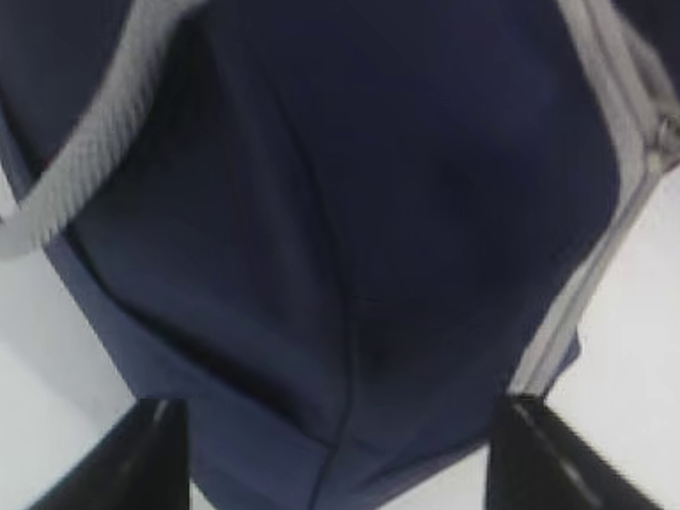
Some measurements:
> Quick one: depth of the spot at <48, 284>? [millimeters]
That's 344 mm.
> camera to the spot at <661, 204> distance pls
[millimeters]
It's roughly 434 mm from the lens.
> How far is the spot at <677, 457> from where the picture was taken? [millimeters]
Approximately 404 mm.
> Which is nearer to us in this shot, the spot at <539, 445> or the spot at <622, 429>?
The spot at <539, 445> is closer.
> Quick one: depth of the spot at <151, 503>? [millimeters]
It's 97 mm away.
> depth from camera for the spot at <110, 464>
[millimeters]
Roughly 96 mm from the viewpoint.
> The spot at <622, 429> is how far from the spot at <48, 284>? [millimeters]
Straight line: 258 mm.
